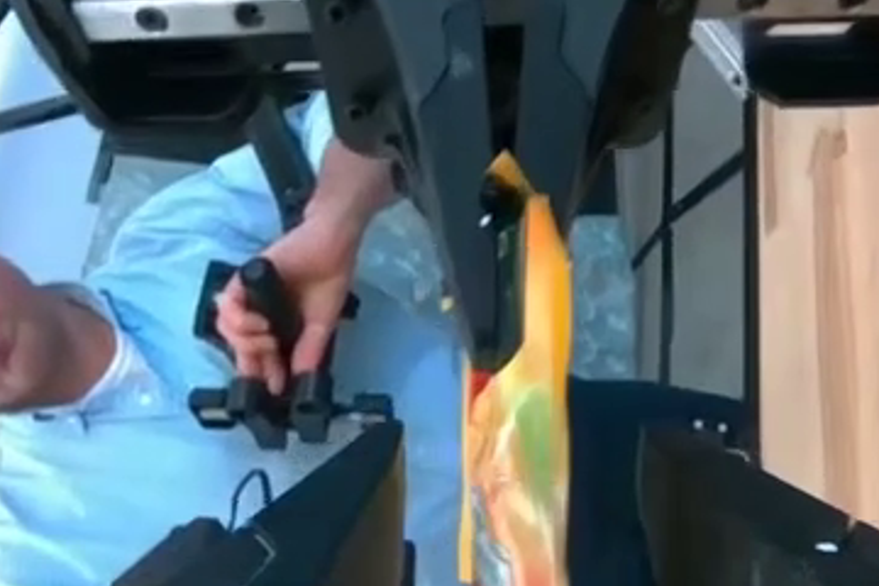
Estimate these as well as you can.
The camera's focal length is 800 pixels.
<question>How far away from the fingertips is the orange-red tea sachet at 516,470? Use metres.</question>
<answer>approximately 0.007 metres</answer>
